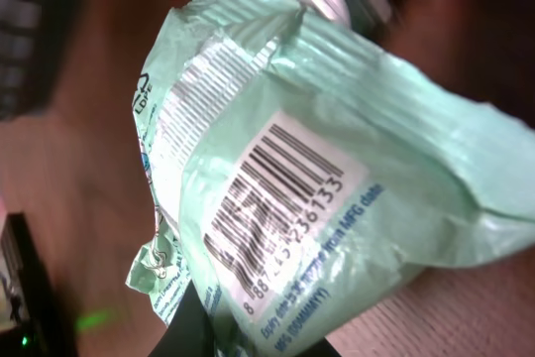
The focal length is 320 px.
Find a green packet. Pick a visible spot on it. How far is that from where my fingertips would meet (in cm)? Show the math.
Where the fingertips would meet: at (228, 295), depth: about 9.5 cm
Green packet: at (343, 178), depth: about 6.4 cm
Forward = object depth - fingertip depth = 6.4 - 9.5 = -3.1 cm
Right of the fingertips: about 2.3 cm
Down from the fingertips: about -3.4 cm
Total distance = sqrt(forward^2 + right^2 + down^2) = sqrt((-3.1)^2 + 2.3^2 + (-3.4)^2) = 5.1 cm
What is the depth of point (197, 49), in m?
0.091
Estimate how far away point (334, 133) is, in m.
0.069
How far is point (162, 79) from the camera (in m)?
0.095
